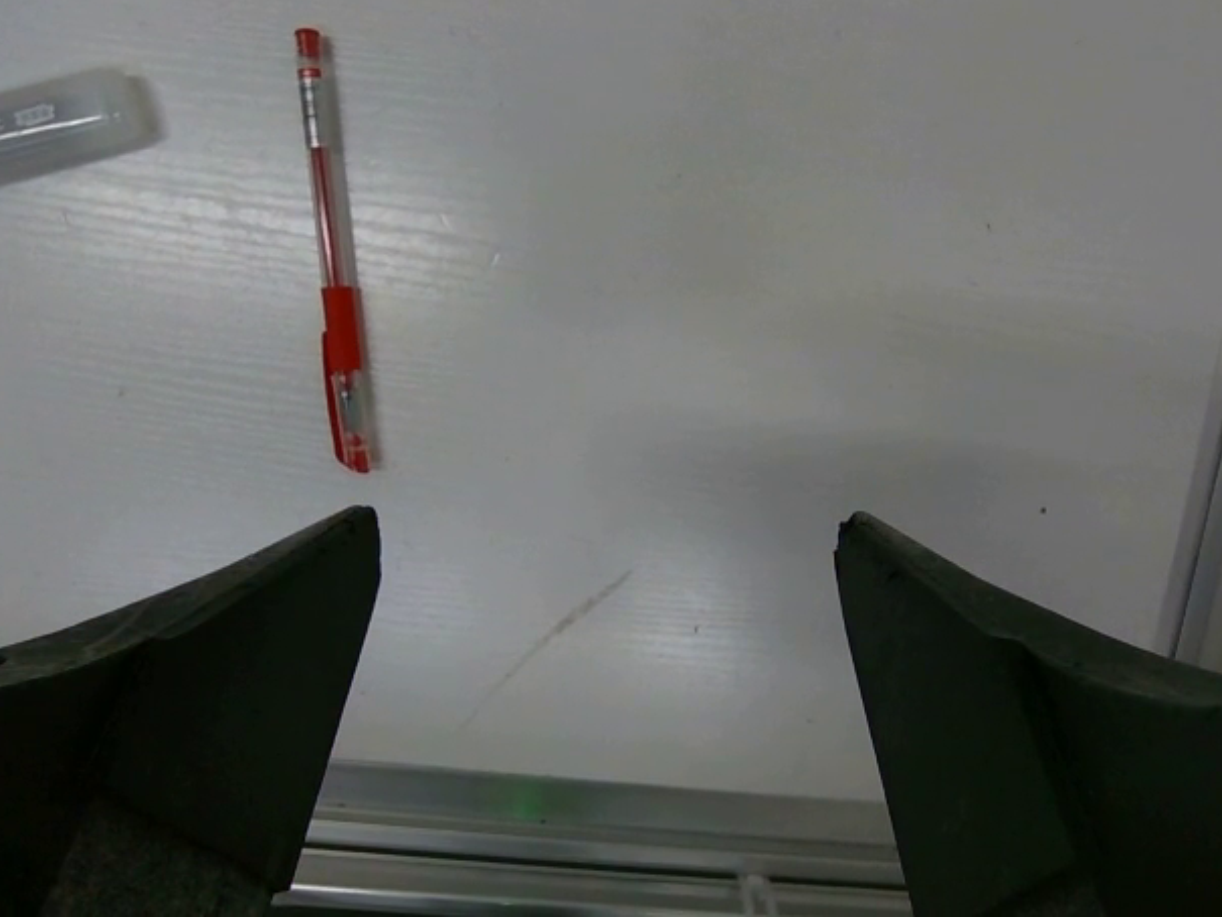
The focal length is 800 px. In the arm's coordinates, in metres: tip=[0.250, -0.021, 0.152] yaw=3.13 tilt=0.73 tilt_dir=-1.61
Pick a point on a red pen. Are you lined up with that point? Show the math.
Red pen: at (342, 340)
Going straight down, the gripper lands at: (613, 425)
Error right in the picture ≈ -0.093 m
Error up in the picture ≈ 0.031 m
Picture right, in the arm's axes = (cos(yaw), sin(yaw)) = (cos(3.13), sin(3.13)) = (-1.000, 0.012)
Picture up, in the arm's axes = (-sin(yaw), cos(yaw)) = (-0.012, -1.000)
Move = error right · picture right + error up · picture up = -0.093 · (-1.000, 0.012) + 0.031 · (-0.012, -1.000) = (0.093, -0.032) m
New position = tip + move = (0.250, -0.021) + (0.093, -0.032) = (0.343, -0.053) m
Length of the move = √(0.093² + (-0.032)²) = 0.098 m
Lined up (within 0.02 m)? 0.098 ≥ 0.02, so no
